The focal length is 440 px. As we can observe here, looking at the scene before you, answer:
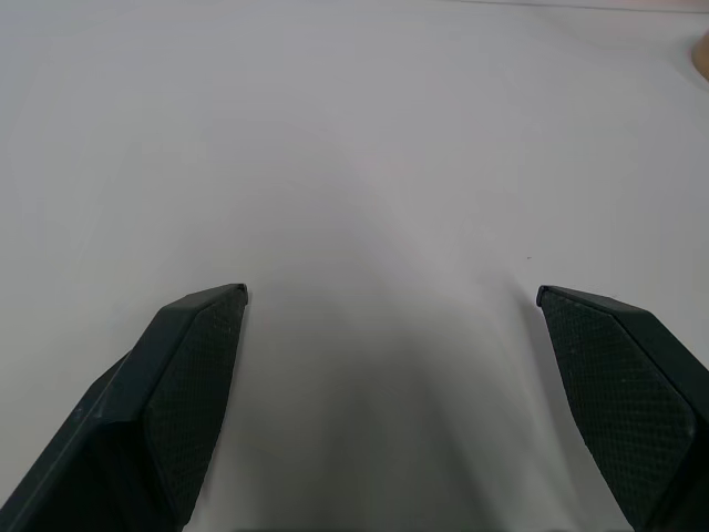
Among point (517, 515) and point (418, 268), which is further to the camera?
point (418, 268)

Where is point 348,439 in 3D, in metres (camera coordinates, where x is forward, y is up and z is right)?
(0.091, -0.036, -0.001)

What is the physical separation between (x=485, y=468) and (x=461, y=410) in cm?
1.3

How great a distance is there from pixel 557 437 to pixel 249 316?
7.5 cm

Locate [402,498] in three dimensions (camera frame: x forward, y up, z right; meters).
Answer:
(0.086, -0.046, 0.010)

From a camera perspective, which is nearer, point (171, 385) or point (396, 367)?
point (171, 385)

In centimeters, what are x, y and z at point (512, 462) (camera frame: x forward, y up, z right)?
(9.1, -4.1, 3.3)

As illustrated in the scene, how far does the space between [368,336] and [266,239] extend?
40 mm

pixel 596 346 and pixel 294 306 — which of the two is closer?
pixel 596 346

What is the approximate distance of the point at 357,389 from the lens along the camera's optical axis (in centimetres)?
9.8

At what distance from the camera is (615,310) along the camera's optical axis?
0.075 meters

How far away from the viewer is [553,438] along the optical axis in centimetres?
9.5

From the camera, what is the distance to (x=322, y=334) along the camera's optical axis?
0.347 ft

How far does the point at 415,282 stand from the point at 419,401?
0.109 ft

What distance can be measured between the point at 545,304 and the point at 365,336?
0.042 metres

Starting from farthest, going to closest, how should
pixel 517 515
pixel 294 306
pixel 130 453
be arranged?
pixel 294 306 → pixel 517 515 → pixel 130 453

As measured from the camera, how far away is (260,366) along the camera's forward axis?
3.88 inches

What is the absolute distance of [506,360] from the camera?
0.106m

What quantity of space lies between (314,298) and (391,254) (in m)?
0.027

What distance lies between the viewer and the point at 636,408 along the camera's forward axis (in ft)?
0.214

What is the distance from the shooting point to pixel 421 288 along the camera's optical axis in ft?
0.385

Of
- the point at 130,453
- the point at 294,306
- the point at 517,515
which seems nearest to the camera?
the point at 130,453

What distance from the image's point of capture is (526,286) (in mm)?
121
